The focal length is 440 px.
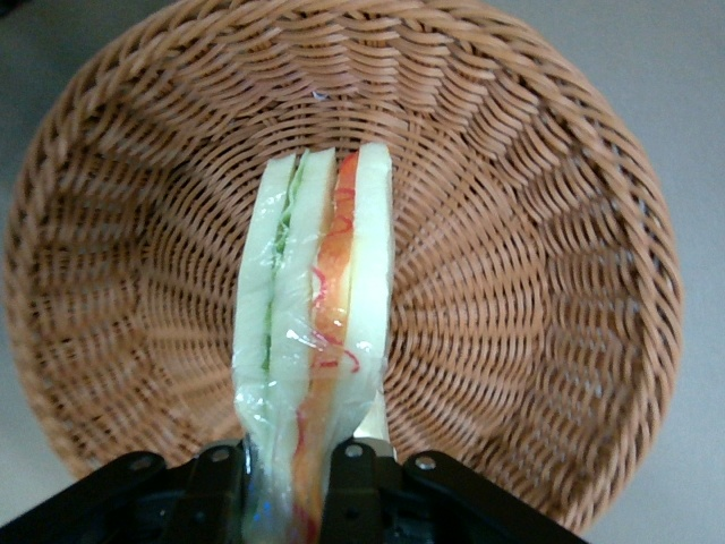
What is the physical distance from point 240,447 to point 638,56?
232 mm

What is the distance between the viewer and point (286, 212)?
5.85 inches

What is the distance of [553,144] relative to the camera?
170 millimetres

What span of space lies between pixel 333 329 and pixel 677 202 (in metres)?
0.190

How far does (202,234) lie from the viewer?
0.732ft

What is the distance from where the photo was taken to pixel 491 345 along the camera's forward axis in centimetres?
22.1

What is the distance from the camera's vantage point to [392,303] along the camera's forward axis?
0.720 feet

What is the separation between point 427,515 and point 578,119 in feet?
0.453

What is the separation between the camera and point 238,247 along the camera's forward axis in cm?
22.3

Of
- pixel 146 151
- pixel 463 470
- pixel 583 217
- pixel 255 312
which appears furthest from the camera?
pixel 146 151

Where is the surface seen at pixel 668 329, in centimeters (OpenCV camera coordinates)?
(12.1, 2.1, 17.4)

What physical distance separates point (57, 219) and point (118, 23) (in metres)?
0.104

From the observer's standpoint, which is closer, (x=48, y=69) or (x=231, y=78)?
(x=231, y=78)

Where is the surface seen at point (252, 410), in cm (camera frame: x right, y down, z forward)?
(-3.3, 3.8, 12.6)

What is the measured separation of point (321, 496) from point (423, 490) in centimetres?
2.9

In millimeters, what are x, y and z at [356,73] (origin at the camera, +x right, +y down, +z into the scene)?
(-4, -88, 189)

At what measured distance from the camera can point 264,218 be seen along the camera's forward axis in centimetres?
14.9

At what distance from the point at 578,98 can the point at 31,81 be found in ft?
0.859

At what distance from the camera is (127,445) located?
0.233 meters

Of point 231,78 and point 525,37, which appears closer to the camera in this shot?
point 525,37

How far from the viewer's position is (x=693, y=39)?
0.197m

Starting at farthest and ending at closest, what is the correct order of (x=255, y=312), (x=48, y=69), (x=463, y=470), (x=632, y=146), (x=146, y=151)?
(x=48, y=69) → (x=146, y=151) → (x=632, y=146) → (x=255, y=312) → (x=463, y=470)
